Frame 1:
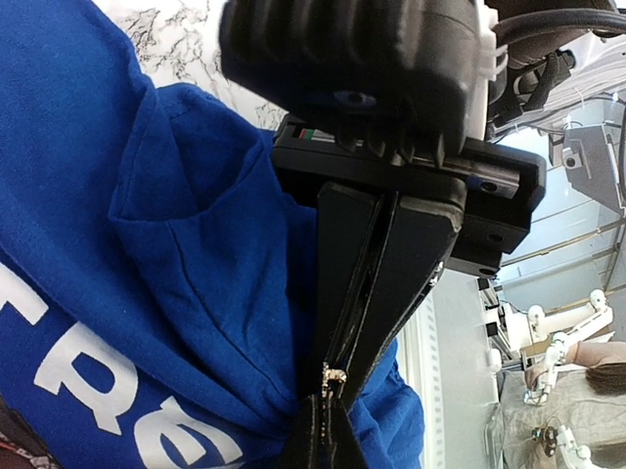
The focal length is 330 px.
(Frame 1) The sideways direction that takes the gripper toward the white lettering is left.
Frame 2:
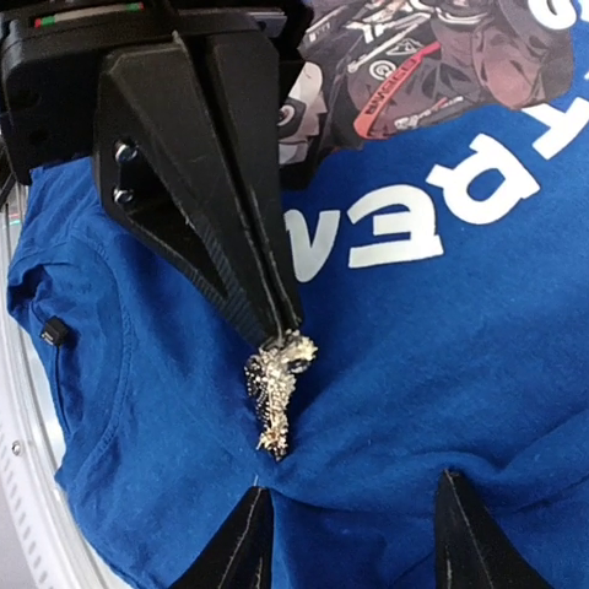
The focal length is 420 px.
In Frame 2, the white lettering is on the right.
